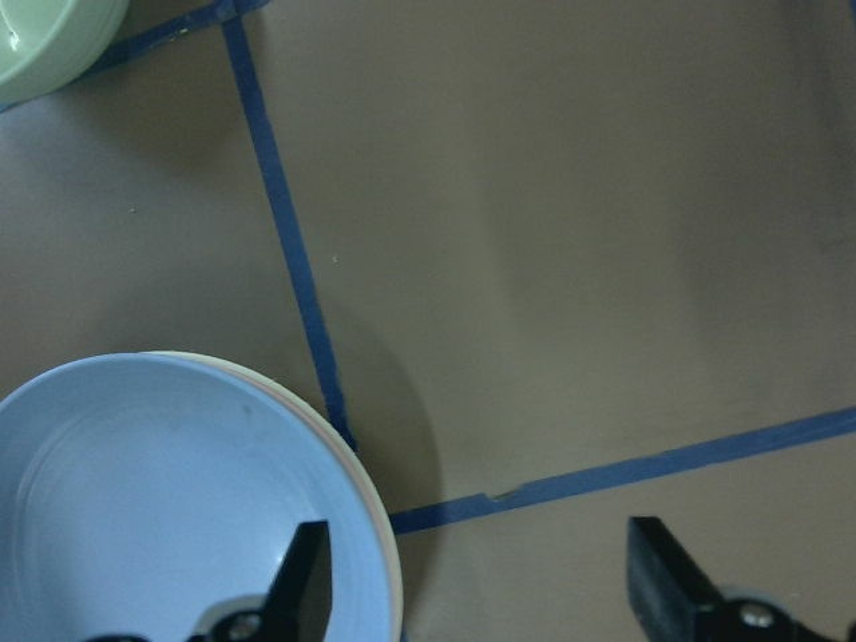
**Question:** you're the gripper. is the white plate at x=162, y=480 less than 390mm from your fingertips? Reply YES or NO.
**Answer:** YES

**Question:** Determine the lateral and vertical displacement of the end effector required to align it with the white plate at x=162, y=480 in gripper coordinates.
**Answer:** 135mm to the left and 29mm down

